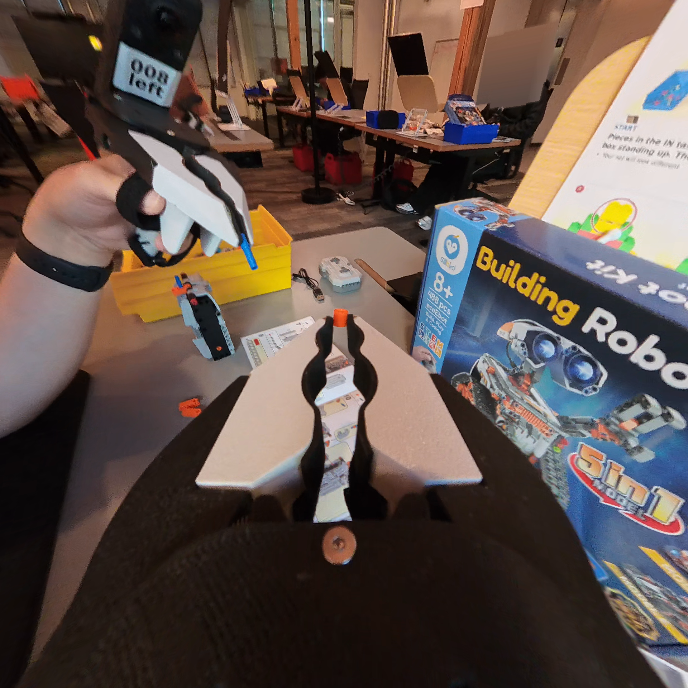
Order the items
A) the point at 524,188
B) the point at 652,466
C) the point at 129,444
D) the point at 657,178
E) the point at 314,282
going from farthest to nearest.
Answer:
the point at 314,282, the point at 129,444, the point at 524,188, the point at 657,178, the point at 652,466

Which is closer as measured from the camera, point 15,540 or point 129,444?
point 15,540

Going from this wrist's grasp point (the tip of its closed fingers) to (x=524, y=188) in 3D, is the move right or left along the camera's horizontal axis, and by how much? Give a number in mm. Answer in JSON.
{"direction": "right", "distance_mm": 195}

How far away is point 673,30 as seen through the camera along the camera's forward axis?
220 millimetres

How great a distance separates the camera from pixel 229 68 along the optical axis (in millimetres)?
1540

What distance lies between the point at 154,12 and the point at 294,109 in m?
4.78

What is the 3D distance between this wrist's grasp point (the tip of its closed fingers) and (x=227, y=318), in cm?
41.2

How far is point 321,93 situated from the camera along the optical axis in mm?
3450

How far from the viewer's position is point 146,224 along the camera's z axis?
20.5 cm

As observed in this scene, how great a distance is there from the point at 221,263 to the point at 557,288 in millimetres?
462

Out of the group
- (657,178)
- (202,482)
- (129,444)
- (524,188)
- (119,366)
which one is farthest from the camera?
(119,366)

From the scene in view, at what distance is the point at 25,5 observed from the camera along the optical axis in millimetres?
3984

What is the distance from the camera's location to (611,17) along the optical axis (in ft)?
15.64

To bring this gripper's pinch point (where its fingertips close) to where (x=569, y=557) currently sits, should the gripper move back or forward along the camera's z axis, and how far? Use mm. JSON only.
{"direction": "back", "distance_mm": 101}

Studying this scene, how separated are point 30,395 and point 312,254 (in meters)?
0.54

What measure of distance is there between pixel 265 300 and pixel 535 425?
0.47 m

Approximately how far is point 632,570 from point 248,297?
0.58m

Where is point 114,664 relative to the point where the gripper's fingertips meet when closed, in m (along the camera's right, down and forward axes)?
(-0.029, 0.056, -0.115)

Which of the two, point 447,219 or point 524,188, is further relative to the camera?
point 524,188

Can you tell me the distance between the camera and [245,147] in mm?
1411

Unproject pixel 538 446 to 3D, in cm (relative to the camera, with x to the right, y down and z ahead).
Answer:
(16.5, 8.7, 24.5)

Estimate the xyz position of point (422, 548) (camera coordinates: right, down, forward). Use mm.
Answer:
(13, 35, 50)

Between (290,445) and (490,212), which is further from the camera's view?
(490,212)

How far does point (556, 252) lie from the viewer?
0.20 meters

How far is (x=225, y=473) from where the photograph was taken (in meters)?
0.07

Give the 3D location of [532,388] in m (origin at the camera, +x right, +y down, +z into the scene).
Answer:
(0.152, 0.036, 0.234)

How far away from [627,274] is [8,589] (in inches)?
19.48
